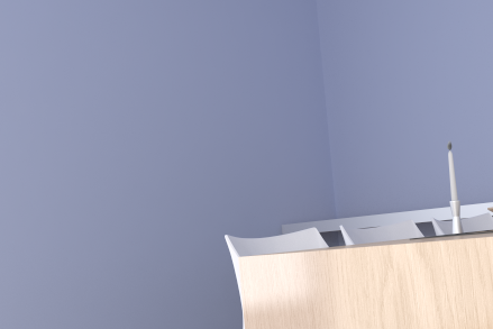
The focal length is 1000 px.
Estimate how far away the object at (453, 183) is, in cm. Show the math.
Opposite edges: (448, 143), (458, 234)
Actual size ≈ 33.7 cm
Size in pixels = √((458 - 448)² + (234 - 143)²) = 92 px
Depth = focal length × actual size / size in pixels = 1000 × 33.7 / 92 = 366.3 cm
